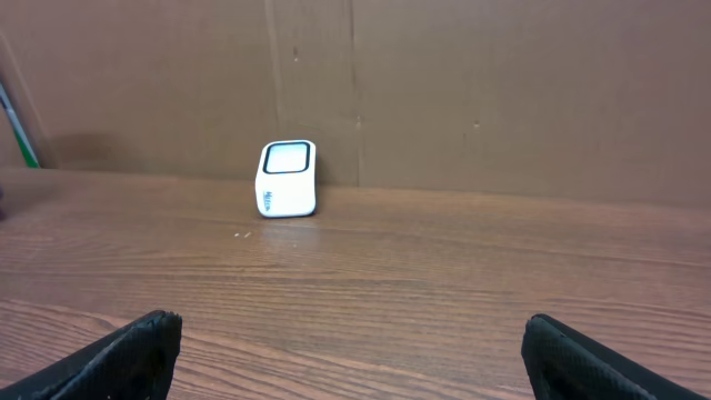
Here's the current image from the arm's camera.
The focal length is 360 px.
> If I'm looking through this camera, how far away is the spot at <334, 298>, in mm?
384 mm
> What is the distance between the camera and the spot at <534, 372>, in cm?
8.9 cm
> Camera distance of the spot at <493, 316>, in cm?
34.9 cm
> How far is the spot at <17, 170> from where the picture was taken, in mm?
842 mm
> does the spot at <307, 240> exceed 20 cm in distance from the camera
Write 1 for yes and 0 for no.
1
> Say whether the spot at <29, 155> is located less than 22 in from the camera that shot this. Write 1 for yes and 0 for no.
0
